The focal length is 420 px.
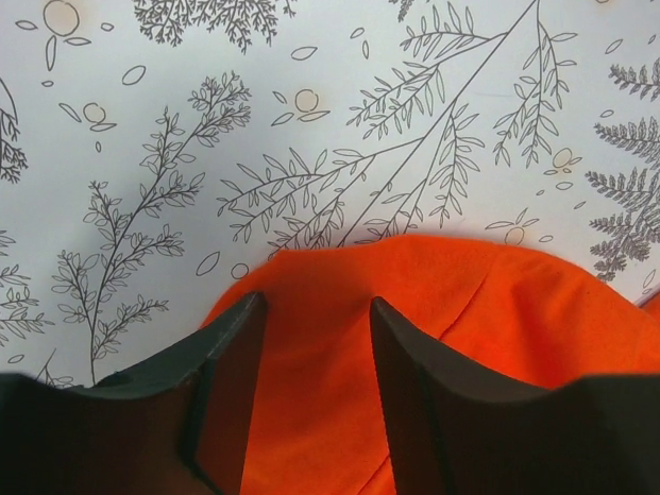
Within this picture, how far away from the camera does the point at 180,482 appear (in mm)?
68

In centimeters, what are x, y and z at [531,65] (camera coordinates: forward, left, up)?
(14.5, -6.9, 6.3)

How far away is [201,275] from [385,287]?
6.6cm

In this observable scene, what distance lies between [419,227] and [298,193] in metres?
0.05

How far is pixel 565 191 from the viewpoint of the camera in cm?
16.4

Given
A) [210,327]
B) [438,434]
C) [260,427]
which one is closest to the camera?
[438,434]

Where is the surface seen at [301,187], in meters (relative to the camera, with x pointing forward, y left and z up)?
(0.142, 0.010, 0.020)

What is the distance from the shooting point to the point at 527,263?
0.16 meters

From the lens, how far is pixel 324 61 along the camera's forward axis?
0.13m

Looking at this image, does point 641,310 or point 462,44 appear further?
point 641,310

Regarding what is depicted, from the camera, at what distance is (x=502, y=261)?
0.16 m

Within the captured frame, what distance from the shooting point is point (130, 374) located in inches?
3.01

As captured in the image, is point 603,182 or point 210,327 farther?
point 603,182

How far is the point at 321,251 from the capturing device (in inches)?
5.74

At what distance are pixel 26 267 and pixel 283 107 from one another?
0.10 metres

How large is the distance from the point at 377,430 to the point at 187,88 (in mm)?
147

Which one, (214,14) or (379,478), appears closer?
(214,14)

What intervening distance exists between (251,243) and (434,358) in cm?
7.9

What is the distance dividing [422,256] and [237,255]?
6.7cm

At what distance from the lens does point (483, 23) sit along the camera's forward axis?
0.450ft

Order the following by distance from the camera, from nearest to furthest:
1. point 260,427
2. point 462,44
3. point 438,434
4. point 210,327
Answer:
point 438,434
point 210,327
point 462,44
point 260,427

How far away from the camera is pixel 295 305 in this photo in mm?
151

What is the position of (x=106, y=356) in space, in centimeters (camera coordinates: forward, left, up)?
(14.8, 8.1, -4.0)
